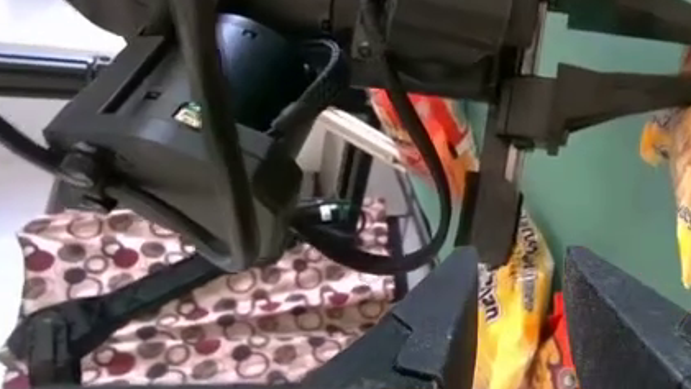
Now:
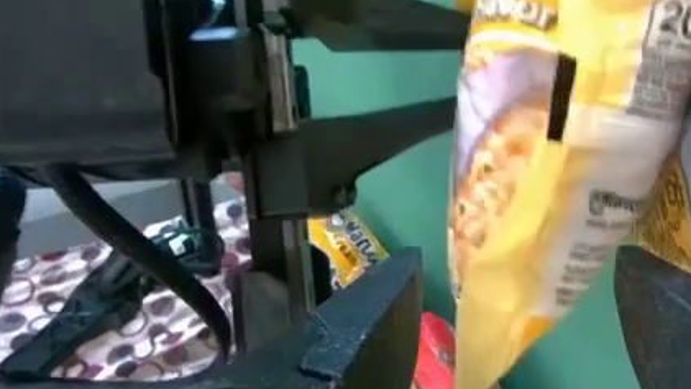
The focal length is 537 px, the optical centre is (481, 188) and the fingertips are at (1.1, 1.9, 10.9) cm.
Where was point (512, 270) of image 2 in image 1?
out of view
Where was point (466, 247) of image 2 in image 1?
out of view
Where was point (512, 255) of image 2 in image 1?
out of view
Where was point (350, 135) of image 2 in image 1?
[594, 86]
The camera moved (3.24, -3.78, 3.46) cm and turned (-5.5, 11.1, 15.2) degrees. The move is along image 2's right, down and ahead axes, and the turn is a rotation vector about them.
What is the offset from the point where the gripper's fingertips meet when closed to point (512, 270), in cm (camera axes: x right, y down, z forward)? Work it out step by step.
Same point in image 1: out of view, so can't triangulate
Depth ≈ 10.5 cm
Right of the camera = (x − centre x) × depth ÷ focal length = (512 − 481) × 10.5 ÷ 537 = 0.6 cm
Down from the camera = (y − centre y) × depth ÷ focal length = (270 − 188) × 10.5 ÷ 537 = 1.6 cm
Offset = (right, down, depth) − fingertips = (0.6, 1.6, 10.5) − (1.1, 1.9, 10.9) = (-0.5, -0.3, -0.4) cm
If I closed now, would that point be between the fingertips? yes
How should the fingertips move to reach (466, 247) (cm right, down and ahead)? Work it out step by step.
Same point in image 1: out of view, so can't triangulate
Depth ≈ 11.0 cm
Right of the camera = (x − centre x) × depth ÷ focal length = (466 − 481) × 11.0 ÷ 537 = -0.3 cm
Down from the camera = (y − centre y) × depth ÷ focal length = (247 − 188) × 11.0 ÷ 537 = 1.2 cm
Offset = (right, down, depth) − fingertips = (-0.3, 1.2, 11.0) − (1.1, 1.9, 10.9) = (-1.4, -0.7, 0.1) cm
If I closed now, would that point be between the fingertips? yes
